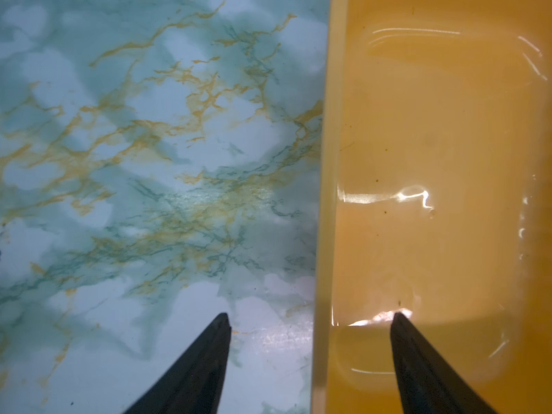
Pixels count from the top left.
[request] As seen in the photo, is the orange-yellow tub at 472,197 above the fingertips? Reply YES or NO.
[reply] YES
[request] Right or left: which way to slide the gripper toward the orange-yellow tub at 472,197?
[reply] right
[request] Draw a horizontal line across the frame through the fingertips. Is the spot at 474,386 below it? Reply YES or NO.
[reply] YES
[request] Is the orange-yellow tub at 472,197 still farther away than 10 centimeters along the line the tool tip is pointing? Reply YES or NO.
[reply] NO
